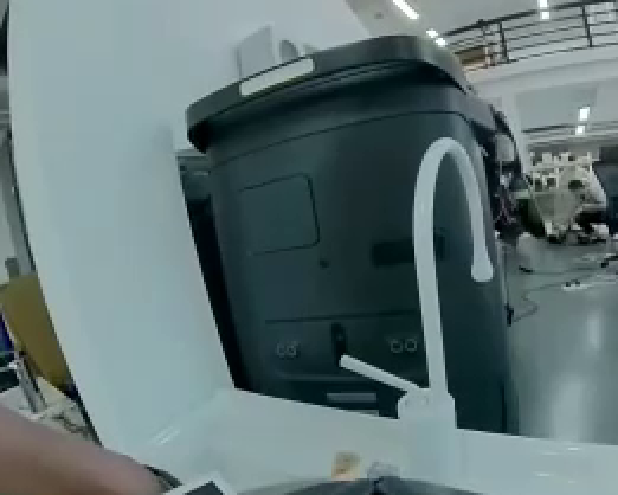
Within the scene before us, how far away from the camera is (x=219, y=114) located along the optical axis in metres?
0.587

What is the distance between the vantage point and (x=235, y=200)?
671 mm

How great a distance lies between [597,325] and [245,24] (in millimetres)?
2583

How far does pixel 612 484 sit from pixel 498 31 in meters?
5.912

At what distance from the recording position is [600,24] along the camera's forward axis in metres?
3.578

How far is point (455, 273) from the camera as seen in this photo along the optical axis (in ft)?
1.716

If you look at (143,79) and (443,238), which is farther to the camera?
(143,79)

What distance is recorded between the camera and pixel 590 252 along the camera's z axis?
9.517ft

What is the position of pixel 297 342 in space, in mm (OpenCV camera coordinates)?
(-24, 172, 644)

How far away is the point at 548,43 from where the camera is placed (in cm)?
407.3

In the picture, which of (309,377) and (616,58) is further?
(616,58)

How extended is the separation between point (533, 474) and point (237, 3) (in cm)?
243.2

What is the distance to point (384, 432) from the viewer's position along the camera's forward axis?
0.410 metres

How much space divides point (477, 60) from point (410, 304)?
5.730 m

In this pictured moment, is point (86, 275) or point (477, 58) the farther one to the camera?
point (477, 58)

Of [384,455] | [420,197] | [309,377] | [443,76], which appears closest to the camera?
[420,197]

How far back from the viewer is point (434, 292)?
0.270 metres

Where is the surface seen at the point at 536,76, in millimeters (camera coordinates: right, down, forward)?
(3031, -2515, 4240)

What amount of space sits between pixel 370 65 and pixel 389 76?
0.042 metres

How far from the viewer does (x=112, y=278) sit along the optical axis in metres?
0.549

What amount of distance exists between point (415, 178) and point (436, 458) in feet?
1.285

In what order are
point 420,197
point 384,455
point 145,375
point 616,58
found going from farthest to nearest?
point 616,58 → point 145,375 → point 384,455 → point 420,197

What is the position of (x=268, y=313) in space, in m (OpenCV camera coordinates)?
(-0.077, 0.122, 0.668)
